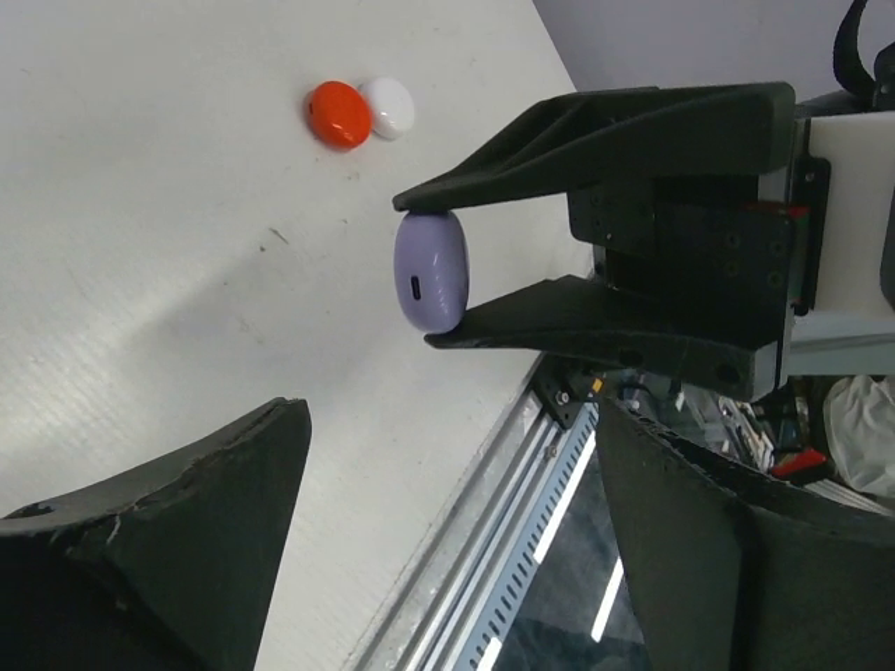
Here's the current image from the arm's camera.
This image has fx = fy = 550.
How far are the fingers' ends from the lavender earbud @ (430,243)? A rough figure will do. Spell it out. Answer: Seven centimetres.
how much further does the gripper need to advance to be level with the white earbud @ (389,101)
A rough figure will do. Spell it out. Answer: Thirty-four centimetres.
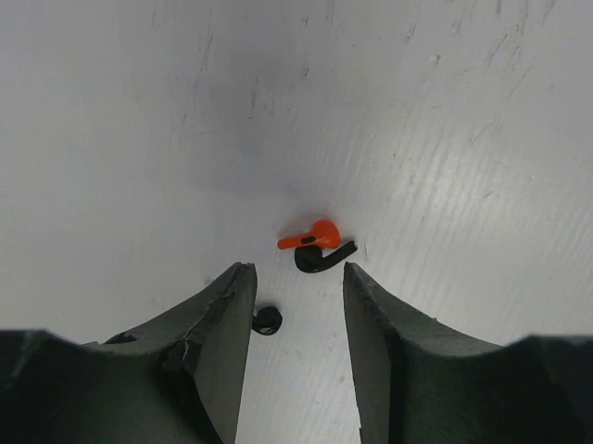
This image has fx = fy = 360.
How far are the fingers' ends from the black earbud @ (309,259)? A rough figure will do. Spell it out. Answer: Four centimetres.
